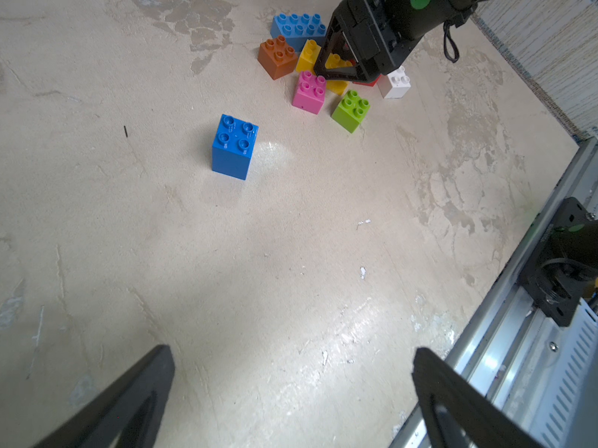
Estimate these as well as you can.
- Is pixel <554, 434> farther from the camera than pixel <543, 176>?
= no
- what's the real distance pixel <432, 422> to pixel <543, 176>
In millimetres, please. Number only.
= 467
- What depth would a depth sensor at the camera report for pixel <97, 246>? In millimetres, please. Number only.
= 182
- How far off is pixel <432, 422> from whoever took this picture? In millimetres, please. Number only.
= 86
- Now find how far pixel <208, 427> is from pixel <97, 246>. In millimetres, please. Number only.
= 143
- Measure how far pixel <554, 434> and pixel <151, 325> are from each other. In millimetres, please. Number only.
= 379
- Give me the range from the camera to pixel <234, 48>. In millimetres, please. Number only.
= 274
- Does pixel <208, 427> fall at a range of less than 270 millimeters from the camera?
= yes
